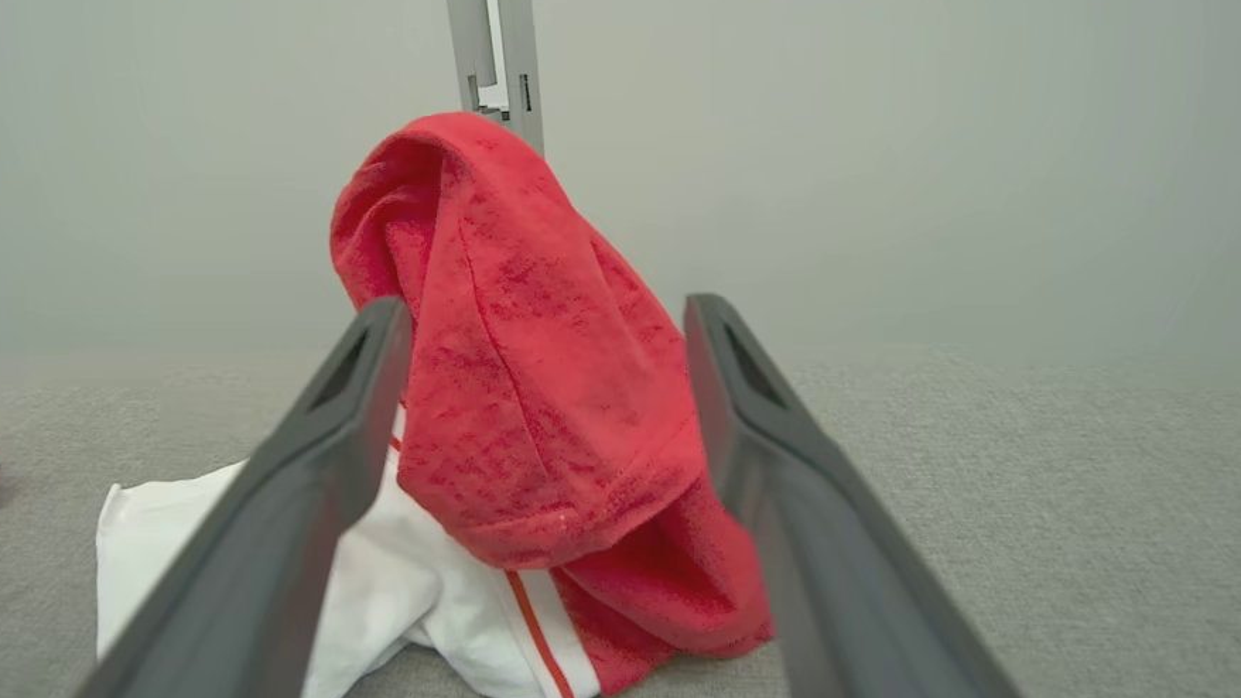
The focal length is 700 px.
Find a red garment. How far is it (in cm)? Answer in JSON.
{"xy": [556, 472], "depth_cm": 19.8}
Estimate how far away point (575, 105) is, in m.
0.677
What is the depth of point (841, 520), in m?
0.070
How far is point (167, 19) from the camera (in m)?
0.716
